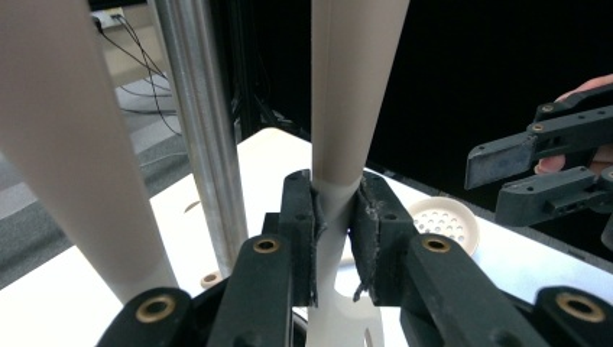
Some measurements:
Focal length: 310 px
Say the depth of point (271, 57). 1368 mm
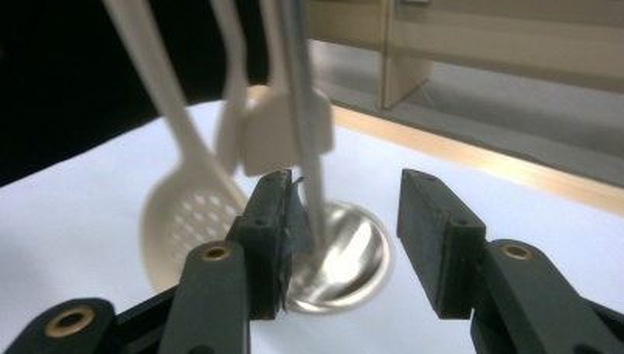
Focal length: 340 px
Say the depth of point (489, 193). 400 mm
